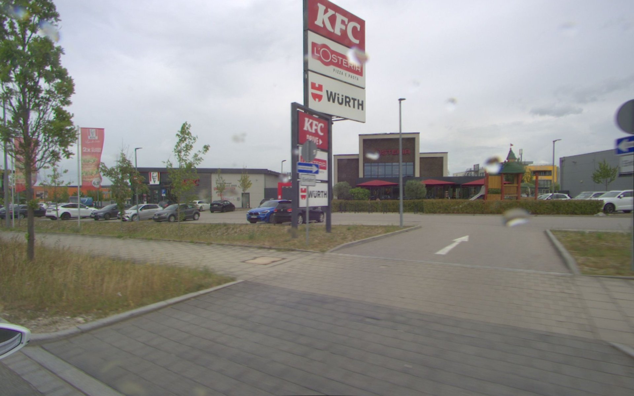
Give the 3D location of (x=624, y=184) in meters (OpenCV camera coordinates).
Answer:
(37.56, -2.24, 39.66)

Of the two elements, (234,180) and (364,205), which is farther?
(234,180)

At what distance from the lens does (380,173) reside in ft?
144

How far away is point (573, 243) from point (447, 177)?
30.5 m

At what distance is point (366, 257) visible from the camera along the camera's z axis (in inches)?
297

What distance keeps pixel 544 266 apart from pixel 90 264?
9.12 metres

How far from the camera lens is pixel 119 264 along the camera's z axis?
23.1ft

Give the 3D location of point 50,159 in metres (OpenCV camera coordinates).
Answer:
(-6.15, -0.98, 7.45)

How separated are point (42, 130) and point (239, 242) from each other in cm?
546

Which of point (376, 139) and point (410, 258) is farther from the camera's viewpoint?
point (376, 139)

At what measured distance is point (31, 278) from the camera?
641 centimetres

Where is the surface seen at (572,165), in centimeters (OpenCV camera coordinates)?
(3747, -542, 4766)

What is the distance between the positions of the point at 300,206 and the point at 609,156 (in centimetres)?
4913

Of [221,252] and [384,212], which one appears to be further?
[384,212]

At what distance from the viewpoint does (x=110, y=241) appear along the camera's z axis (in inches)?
466

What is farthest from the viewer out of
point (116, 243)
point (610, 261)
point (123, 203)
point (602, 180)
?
point (602, 180)

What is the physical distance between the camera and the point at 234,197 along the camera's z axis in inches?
1987

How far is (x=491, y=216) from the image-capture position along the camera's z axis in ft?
77.2

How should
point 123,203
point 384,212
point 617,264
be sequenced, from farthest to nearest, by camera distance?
point 384,212 > point 123,203 > point 617,264

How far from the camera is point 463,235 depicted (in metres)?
12.0

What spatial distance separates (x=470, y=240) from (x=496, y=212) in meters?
19.0

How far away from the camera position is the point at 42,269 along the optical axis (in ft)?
21.4

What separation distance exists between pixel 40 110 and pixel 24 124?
5.16ft
